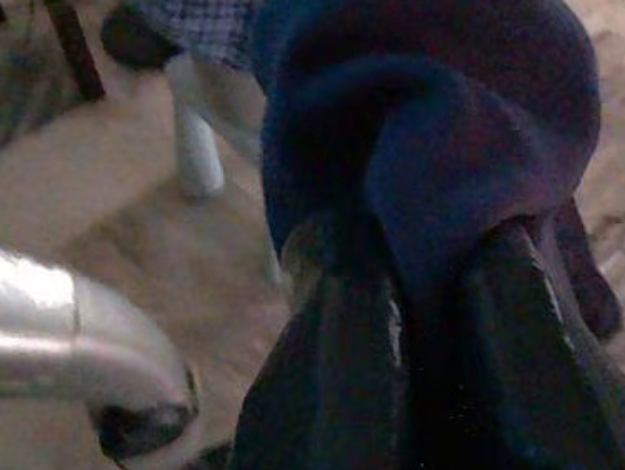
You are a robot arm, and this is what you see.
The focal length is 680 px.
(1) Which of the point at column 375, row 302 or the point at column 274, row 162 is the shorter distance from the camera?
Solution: The point at column 375, row 302
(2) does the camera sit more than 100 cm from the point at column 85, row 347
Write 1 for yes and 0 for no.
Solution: 0
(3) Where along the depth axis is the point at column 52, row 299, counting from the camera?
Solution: 51.8 cm
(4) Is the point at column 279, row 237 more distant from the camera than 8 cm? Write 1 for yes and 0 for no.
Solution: 1
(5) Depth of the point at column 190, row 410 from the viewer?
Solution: 69.3 cm
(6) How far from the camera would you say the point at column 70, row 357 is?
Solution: 53.1 cm
